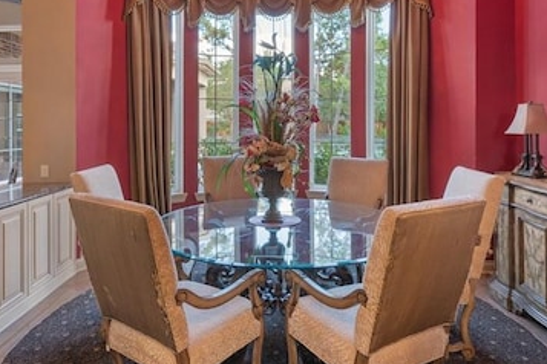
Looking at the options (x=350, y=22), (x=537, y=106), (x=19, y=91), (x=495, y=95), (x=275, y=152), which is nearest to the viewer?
(x=275, y=152)

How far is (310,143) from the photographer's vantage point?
16.2 ft

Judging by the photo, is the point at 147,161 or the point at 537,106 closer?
the point at 537,106

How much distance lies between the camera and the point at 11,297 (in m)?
2.91

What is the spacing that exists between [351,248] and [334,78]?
293 centimetres

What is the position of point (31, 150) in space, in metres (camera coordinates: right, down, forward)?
(-2.15, -0.29, 3.66)

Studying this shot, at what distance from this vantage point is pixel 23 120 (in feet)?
11.9

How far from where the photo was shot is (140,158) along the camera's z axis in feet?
13.5

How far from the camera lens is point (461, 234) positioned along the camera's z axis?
1.72 m

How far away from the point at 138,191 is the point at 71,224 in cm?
70

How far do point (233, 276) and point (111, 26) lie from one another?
262cm

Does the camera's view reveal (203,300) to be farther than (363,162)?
No

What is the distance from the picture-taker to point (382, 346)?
5.73 ft

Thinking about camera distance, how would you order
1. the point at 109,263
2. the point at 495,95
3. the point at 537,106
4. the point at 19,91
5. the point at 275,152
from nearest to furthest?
the point at 109,263 → the point at 275,152 → the point at 537,106 → the point at 495,95 → the point at 19,91

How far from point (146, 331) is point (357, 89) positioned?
3.63 metres

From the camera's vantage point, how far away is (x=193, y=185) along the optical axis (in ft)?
15.9

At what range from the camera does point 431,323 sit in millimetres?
1882

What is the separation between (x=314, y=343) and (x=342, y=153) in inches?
124

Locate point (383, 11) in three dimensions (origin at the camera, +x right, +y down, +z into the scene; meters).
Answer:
(1.20, -1.88, 4.47)

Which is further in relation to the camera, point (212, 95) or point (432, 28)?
point (212, 95)

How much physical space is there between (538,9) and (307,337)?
3257 mm

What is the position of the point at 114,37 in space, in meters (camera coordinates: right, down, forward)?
(-1.57, -1.43, 3.95)

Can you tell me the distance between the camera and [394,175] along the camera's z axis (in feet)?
14.2
